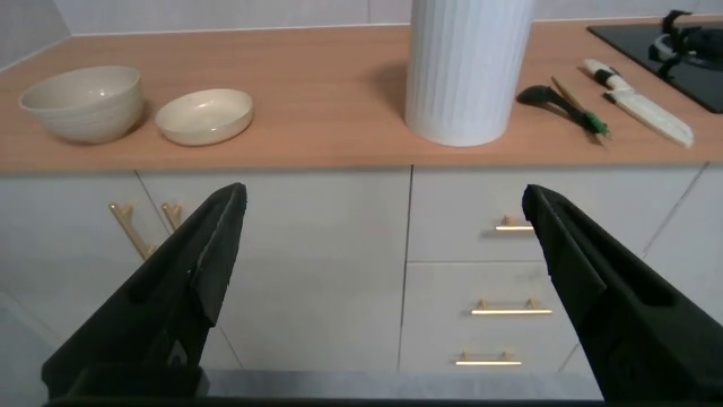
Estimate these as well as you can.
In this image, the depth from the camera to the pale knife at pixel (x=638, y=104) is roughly 53.2 cm.
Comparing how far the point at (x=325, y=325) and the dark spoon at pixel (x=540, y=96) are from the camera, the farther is the point at (x=325, y=325).
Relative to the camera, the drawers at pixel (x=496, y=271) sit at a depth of 64.2 cm.
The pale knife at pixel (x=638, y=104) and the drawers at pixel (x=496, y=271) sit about 33.1 cm from each other.
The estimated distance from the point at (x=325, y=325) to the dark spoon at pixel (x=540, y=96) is 58.0 cm.
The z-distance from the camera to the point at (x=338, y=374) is 99.2 cm.
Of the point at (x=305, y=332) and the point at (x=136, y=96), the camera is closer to the point at (x=136, y=96).
